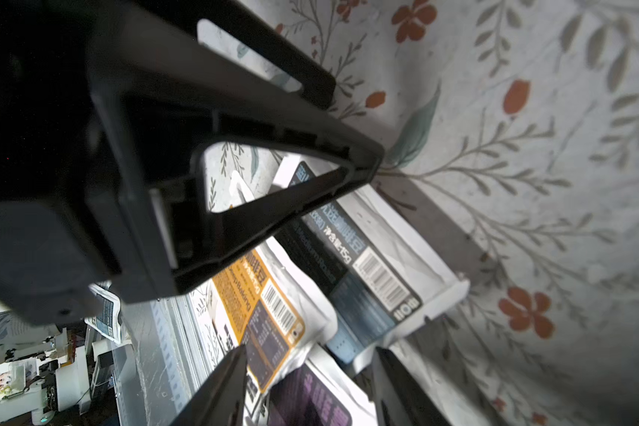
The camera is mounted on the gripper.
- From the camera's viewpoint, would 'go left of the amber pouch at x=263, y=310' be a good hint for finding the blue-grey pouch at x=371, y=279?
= no
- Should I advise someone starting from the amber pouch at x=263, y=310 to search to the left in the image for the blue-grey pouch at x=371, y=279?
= no
